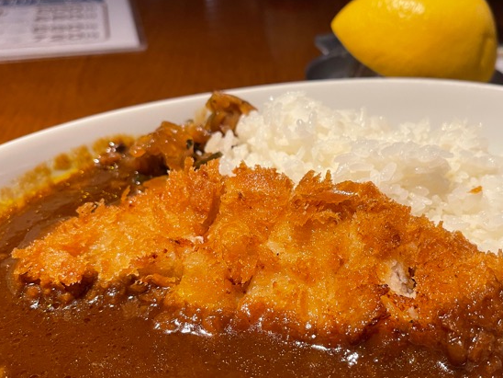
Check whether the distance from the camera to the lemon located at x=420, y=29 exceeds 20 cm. Yes
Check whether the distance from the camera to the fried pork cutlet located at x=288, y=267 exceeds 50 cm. No
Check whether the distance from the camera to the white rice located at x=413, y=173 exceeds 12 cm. Yes
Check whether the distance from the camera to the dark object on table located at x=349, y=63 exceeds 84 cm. No
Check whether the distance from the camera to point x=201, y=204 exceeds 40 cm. No
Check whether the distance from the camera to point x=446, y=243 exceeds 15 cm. Yes
